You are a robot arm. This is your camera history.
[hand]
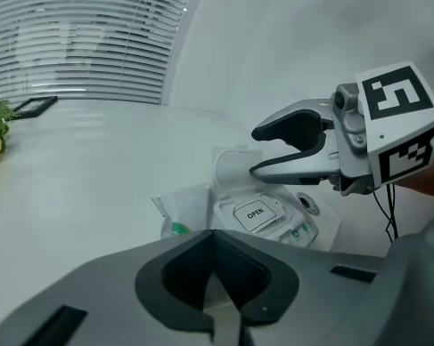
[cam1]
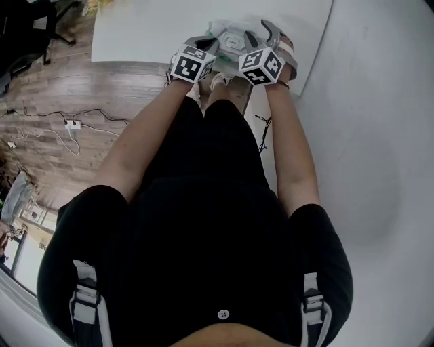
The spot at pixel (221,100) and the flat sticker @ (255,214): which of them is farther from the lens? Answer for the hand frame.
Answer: spot at pixel (221,100)
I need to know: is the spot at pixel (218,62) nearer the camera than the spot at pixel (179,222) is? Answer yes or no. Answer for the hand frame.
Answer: no
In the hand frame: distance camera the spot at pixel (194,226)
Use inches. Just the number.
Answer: 4.8
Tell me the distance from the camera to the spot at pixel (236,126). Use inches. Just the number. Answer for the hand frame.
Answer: 22.1
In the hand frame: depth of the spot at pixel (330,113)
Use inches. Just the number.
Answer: 4.9
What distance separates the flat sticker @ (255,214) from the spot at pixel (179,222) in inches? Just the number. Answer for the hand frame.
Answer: 3.0
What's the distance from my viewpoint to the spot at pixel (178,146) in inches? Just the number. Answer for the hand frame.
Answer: 10.9
